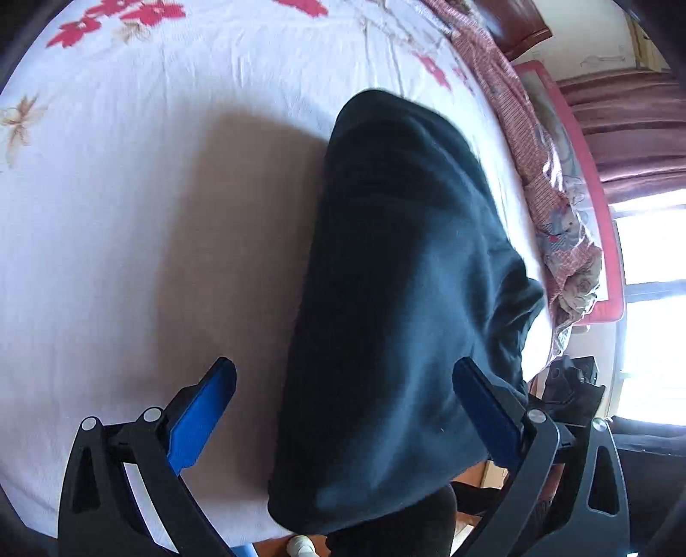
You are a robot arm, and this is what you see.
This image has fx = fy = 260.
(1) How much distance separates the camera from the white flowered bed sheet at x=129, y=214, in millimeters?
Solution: 87 mm from the camera.
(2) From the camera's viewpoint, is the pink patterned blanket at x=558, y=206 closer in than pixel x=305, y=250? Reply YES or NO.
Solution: NO
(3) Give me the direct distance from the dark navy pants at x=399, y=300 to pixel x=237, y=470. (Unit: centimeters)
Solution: About 12.2 cm apart.
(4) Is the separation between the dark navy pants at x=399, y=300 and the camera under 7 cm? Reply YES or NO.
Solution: NO
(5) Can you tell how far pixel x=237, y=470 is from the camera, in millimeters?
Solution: The camera is 109 mm from pixel x=237, y=470.
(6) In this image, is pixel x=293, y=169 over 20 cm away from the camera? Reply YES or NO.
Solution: NO
